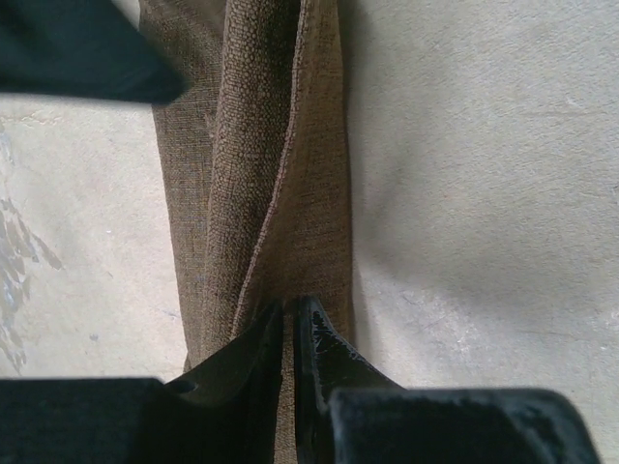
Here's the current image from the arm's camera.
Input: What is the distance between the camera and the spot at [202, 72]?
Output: Close to 16.9 cm.
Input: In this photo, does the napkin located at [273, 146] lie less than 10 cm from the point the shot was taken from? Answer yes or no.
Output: No.
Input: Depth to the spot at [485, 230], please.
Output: About 13.8 cm.
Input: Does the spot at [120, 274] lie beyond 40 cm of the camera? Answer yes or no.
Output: No.
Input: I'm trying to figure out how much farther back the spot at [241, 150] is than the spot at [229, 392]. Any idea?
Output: I'd say 6.5 cm.
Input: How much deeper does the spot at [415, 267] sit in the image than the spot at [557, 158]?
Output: 3.3 cm farther.
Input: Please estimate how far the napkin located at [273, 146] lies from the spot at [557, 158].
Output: About 8.8 cm, straight-line.
